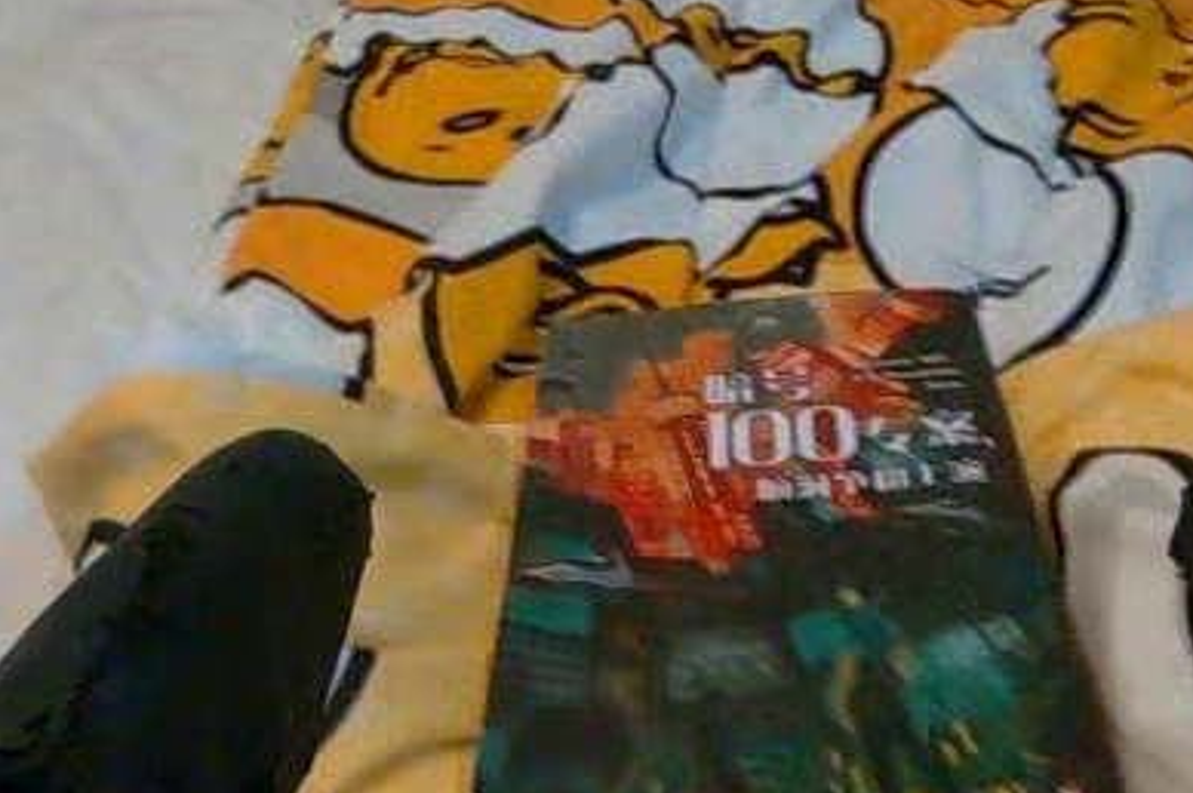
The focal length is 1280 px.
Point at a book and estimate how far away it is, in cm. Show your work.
Pixel: (785, 582)
Edge pixels: (509, 589), (1053, 571)
Apparent size = √((1053 - 509)² + (589 - 571)²) = 544 px
Real size ≈ 13.5 cm
Distance = focal length · real size / apparent size = 1280 · 13.5 / 544 = 31.8 cm
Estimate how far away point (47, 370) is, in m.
0.446
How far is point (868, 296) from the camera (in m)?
0.406
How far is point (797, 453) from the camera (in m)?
0.355
